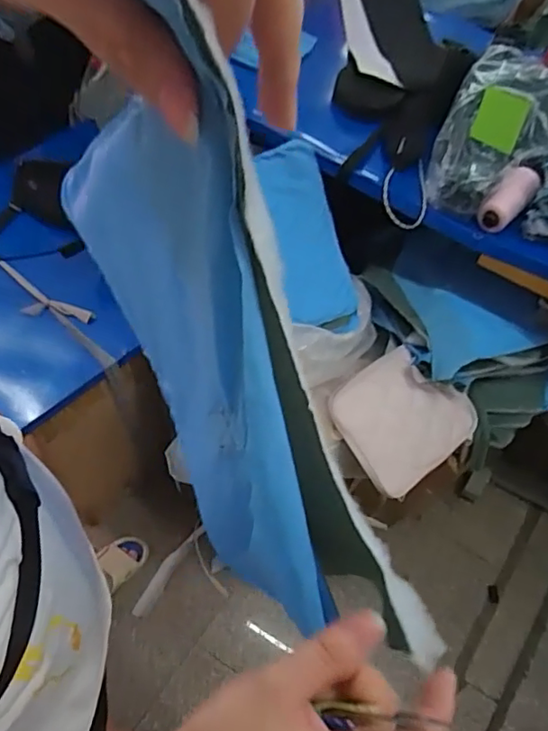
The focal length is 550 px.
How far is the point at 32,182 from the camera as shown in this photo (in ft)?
3.82

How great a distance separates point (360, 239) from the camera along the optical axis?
3.966 ft

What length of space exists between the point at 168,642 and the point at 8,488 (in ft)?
3.39

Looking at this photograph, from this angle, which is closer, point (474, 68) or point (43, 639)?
point (43, 639)

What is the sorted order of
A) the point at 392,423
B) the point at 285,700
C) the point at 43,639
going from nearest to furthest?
the point at 285,700
the point at 43,639
the point at 392,423

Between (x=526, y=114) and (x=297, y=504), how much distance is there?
3.082 ft

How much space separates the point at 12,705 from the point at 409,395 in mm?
869

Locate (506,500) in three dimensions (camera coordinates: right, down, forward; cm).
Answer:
(63.0, 38.7, 145.7)

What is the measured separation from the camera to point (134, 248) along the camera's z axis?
1.136 feet

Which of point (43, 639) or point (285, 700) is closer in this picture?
point (285, 700)

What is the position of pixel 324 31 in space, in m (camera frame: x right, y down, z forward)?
(0.095, -0.615, 1.280)

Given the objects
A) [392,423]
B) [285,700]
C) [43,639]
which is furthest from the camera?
[392,423]

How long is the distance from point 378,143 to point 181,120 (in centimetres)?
94.4

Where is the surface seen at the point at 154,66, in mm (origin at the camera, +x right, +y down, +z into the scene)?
(-41, -94, 214)

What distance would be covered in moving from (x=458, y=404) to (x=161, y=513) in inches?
29.27

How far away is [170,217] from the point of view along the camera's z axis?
28.7cm

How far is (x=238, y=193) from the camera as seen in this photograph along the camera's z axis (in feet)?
0.77

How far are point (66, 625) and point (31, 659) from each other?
0.127 ft

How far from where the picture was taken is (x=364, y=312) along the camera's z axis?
1.04 metres

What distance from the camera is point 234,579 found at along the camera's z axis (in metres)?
1.24

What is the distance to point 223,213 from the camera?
0.24 meters

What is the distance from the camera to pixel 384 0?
1343 millimetres

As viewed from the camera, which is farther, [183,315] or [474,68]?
[474,68]
